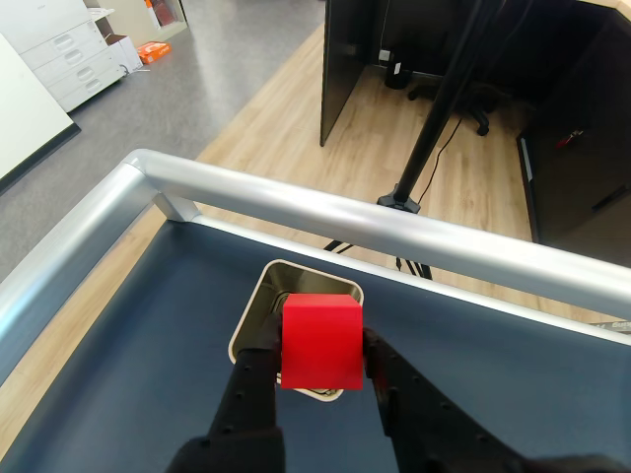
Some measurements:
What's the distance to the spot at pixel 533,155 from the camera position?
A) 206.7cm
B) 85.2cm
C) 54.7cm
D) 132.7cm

D) 132.7cm

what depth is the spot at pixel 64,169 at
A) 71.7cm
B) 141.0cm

B) 141.0cm

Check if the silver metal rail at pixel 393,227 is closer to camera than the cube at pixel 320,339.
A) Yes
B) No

B) No

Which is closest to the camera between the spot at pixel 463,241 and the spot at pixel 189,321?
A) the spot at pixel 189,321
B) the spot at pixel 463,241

B) the spot at pixel 463,241

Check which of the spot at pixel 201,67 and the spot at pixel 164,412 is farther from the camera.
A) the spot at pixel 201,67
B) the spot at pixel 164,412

A) the spot at pixel 201,67

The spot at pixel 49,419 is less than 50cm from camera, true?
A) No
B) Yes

B) Yes

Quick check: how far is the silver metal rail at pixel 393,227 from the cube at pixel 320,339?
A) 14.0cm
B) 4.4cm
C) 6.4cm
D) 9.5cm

D) 9.5cm

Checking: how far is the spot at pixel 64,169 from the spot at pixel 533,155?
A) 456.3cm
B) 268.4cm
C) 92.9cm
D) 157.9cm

B) 268.4cm

